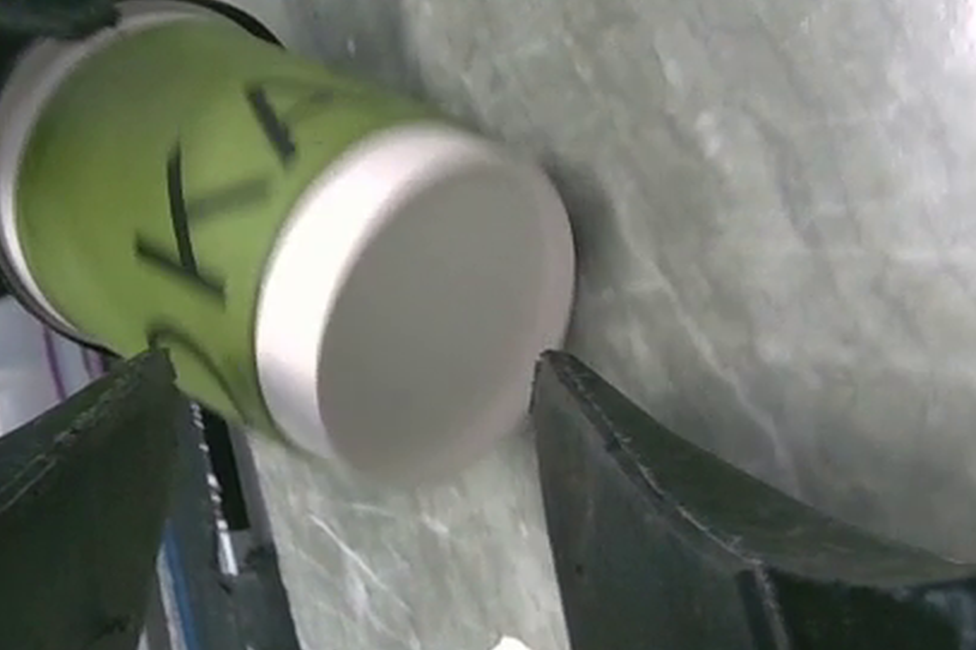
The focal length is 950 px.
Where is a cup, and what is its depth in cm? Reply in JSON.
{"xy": [348, 269], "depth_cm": 13.9}
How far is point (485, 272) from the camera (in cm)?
15.7
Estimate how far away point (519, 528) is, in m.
0.202
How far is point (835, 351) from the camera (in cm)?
13.6
